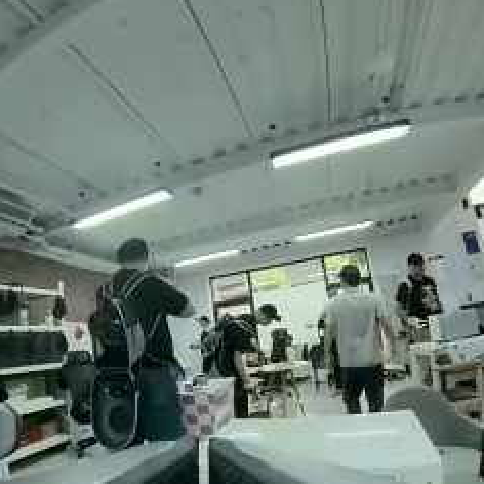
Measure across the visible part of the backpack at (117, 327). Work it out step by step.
Physical span ≈ 44.1 cm
Opposite edges: (117, 294), (117, 368)
Apparent span = 368 - 294 = 74 px
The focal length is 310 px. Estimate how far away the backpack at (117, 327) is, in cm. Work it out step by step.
Distance = focal length · physical span / apparent span = 310 · 44.1 / 74 = 184.7 cm
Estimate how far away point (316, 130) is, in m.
2.682
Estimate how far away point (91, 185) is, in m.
3.215
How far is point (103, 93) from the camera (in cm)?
200.3
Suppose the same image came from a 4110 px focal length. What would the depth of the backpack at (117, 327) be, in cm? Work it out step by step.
Distance = focal length · physical span / apparent span = 4110 · 44.1 / 74 = 2449.3 cm
